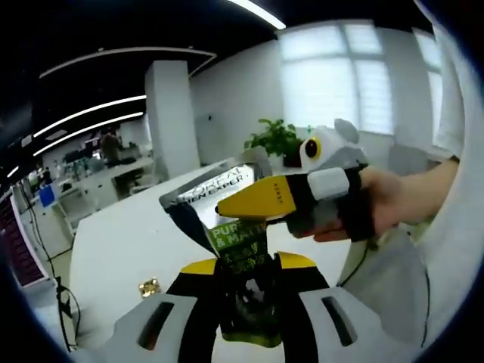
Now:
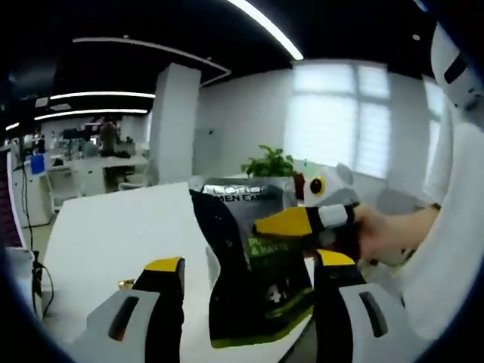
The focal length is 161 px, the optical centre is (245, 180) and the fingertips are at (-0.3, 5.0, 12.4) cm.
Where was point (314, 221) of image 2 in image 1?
[302, 193]
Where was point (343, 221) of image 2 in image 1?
[344, 189]
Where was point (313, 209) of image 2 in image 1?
[300, 176]
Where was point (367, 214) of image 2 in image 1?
[377, 177]
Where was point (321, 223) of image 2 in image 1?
[311, 195]
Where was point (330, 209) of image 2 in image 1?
[323, 174]
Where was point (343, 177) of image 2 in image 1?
[343, 134]
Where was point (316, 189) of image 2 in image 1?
[312, 152]
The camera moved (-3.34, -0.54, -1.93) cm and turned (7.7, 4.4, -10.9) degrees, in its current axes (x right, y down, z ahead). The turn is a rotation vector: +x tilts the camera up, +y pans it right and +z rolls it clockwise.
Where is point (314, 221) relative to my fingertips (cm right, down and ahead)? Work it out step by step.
Same point in image 1: (302, 193)
Lens distortion: too large to triangulate
Depth by eye ≈ 13.4 cm
Right of the camera ≈ 6.4 cm
Down from the camera ≈ 3.7 cm
From the fingertips = (right, down, depth) - fingertips = (6.4, 3.7, 13.4) - (-0.3, 5.0, 12.4) = (6.7, -1.3, 1.0) cm
Would closing now pinch that exact spot? no
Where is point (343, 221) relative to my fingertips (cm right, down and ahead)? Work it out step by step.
Same point in image 1: (344, 189)
Lens distortion: too large to triangulate
Depth by eye ≈ 14.0 cm
Right of the camera ≈ 10.2 cm
Down from the camera ≈ 4.2 cm
From the fingertips = (right, down, depth) - fingertips = (10.2, 4.2, 14.0) - (-0.3, 5.0, 12.4) = (10.5, -0.8, 1.6) cm
Would closing now pinch that exact spot? no
